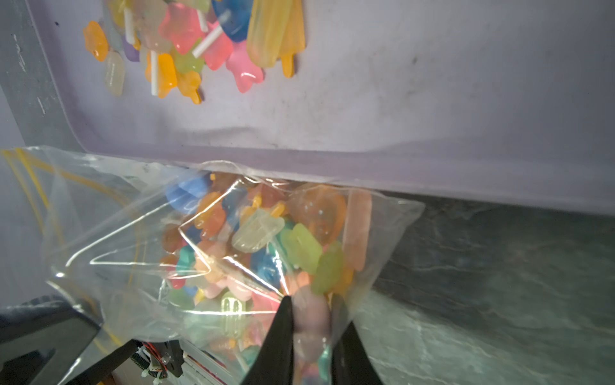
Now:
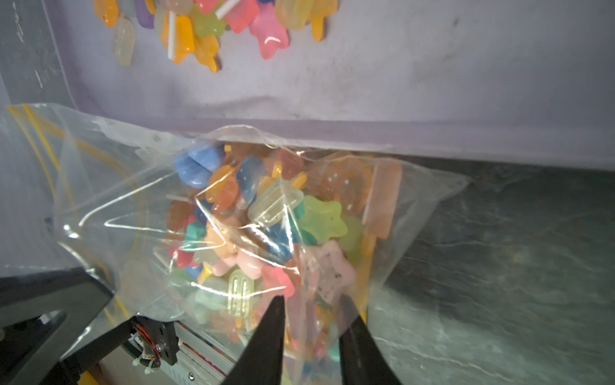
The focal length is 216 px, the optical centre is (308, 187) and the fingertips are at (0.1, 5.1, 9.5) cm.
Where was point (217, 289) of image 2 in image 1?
[211, 310]
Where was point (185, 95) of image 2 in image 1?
[173, 124]
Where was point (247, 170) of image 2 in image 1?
[231, 199]
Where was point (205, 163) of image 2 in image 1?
[193, 191]
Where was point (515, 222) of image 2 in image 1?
[486, 249]
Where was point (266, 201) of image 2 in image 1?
[247, 230]
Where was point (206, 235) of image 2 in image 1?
[195, 261]
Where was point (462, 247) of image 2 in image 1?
[438, 271]
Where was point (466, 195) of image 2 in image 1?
[438, 222]
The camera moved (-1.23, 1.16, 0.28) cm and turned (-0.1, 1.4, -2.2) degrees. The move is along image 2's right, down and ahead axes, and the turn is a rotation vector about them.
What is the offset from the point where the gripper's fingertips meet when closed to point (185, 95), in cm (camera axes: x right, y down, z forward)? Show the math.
Match in image 1: (173, 124)
Lens distortion: small
With the camera's turn undone = (173, 124) rotated by (0.1, -1.4, 2.2) degrees = (168, 117)
Parallax in y = 117 − 95 = 22 px
Pixels from centre = 117 − 187 = -70 px
Depth = (focal length × move down − pixels from centre × move ahead) / parallax = (216 × 1.16 − (-70) × 0.28) / 22 = (250.56 − (-19.6)) / 22 = 270.16 / 22 = 12.3 cm
Right of the camera ≈ -7.0 cm
Down from the camera ≈ -4.9 cm
Offset = (right, down, depth) − fingertips = (-7.0, -4.9, 12.3) − (0.1, 5.1, 9.5) = (-7.1, -10.0, 2.8) cm
Would the fingertips close on that exact spot? no
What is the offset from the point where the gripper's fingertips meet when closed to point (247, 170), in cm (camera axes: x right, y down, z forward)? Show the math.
Match in image 1: (231, 199)
Lens distortion: small
With the camera's turn undone = (231, 199) rotated by (0.1, -1.4, 2.2) degrees = (225, 196)
Parallax in y = 196 − 170 = 26 px
Pixels from centre = 196 − 187 = 9 px
Depth = (focal length × move down − pixels from centre × move ahead) / parallax = (216 × 1.16 − 9 × 0.28) / 26 = (250.56 − 2.52) / 26 = 248.04 / 26 = 9.5 cm
Right of the camera = (x − centre x) × depth / focal length = (247 − 308) × 9.5 / 216 = -2.7 cm
Down from the camera = (y − centre y) × depth / focal length = (170 − 187) × 9.5 / 216 = -0.7 cm
Offset = (right, down, depth) − fingertips = (-2.7, -0.7, 9.5) − (0.1, 5.1, 9.5) = (-2.8, -5.8, 0.0) cm
Would the fingertips close on that exact spot? no
